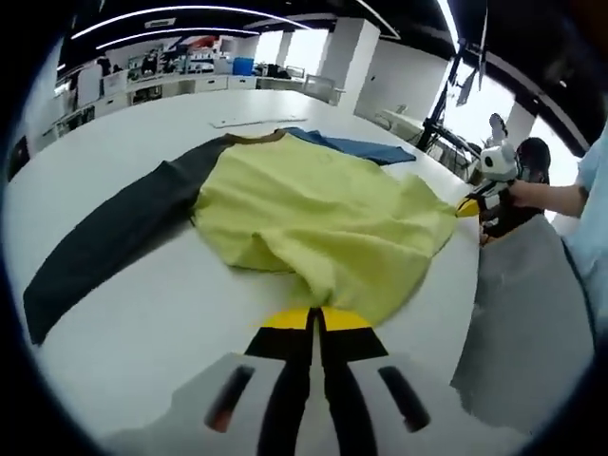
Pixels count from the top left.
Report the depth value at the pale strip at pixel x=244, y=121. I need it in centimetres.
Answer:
It's about 43 cm away.
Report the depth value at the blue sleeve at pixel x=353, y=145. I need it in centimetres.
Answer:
It's about 46 cm away.
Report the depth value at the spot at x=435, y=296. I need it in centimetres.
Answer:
It's about 19 cm away.
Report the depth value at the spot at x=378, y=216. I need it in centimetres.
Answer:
It's about 25 cm away.
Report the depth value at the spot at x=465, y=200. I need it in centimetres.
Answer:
It's about 30 cm away.
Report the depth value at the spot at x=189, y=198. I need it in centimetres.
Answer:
It's about 18 cm away.
